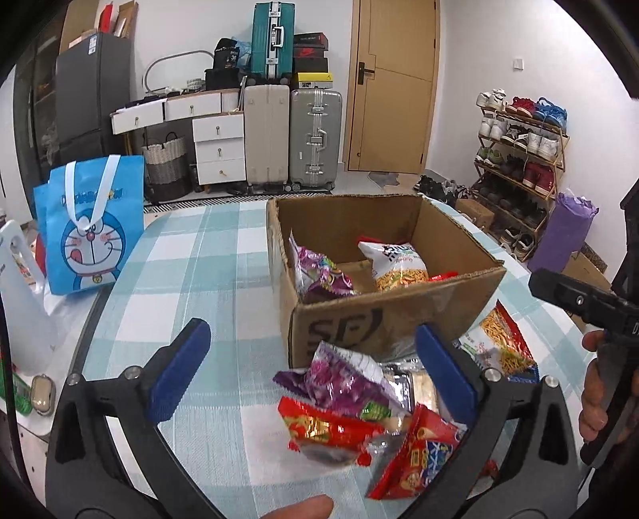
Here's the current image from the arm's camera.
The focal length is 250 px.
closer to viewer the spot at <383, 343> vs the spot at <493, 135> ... the spot at <383, 343>
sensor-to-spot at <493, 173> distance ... 1.7 m
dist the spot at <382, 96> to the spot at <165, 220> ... 3.0 m
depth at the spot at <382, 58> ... 2.3 m
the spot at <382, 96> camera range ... 2.6 m
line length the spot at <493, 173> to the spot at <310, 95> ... 1.8 m
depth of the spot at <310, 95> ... 1.8 m
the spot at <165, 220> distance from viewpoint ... 0.6 m
